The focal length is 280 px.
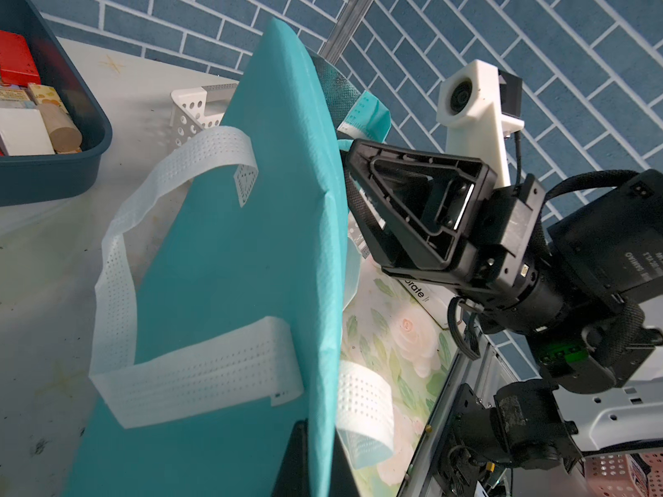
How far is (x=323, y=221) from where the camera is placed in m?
0.087

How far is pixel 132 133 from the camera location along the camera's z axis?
0.363 metres

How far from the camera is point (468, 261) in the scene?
0.495ft

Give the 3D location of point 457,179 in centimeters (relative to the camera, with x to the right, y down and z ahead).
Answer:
(6.8, -3.4, 15.9)

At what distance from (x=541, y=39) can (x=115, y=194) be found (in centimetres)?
74.0

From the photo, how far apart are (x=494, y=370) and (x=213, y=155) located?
0.728 m

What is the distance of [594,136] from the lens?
0.549 m

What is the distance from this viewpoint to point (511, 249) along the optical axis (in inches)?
6.03

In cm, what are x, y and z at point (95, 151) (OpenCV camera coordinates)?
(-21.6, -8.2, 24.6)

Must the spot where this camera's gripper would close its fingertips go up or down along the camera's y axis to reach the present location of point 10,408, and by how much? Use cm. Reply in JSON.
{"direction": "down", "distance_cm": 4.6}

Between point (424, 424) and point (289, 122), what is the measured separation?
449mm

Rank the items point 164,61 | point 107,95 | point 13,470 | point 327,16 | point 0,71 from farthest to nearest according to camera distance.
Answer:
1. point 327,16
2. point 164,61
3. point 107,95
4. point 0,71
5. point 13,470

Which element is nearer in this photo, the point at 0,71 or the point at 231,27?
the point at 0,71

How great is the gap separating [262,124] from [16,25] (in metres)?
0.397

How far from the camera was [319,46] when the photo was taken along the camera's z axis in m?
0.731

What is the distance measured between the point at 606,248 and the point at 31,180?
1.393 feet

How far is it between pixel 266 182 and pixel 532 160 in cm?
66.4

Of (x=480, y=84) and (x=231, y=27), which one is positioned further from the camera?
(x=231, y=27)

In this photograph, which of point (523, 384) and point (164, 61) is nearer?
point (523, 384)

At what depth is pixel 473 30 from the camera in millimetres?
613

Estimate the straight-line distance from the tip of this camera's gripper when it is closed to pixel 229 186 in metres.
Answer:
0.109

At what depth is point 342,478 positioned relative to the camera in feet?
0.205

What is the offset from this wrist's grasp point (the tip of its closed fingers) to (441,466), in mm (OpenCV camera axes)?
(156, 225, 283)

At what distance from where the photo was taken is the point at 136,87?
41.3 centimetres

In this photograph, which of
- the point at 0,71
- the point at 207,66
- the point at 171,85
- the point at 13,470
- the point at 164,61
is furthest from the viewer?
the point at 207,66

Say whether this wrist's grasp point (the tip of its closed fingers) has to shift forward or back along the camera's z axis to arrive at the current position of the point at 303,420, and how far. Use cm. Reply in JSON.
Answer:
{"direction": "back", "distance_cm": 1.8}

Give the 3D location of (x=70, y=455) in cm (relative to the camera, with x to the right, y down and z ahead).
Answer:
(-18.5, 13.6, 17.6)
